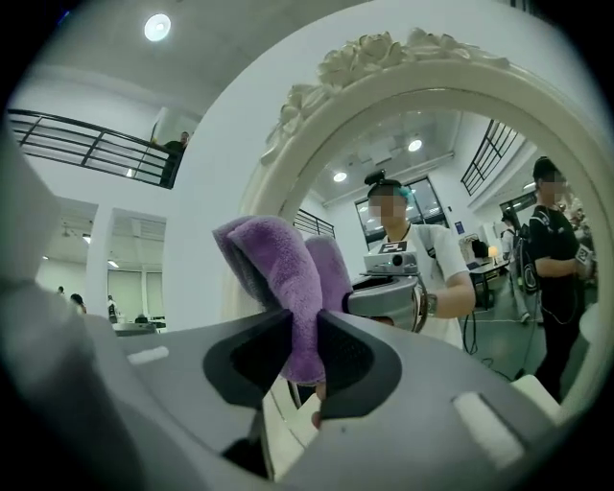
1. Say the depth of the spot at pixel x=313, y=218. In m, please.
About 5.126 metres
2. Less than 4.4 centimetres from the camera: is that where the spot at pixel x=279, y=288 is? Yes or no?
No
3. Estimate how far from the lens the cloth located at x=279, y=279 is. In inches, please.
About 4.3 inches
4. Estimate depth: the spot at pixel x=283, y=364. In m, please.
About 0.086 metres
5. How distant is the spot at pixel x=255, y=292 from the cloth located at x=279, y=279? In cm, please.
About 2.9 centimetres
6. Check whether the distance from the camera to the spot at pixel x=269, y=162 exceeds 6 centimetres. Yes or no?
Yes
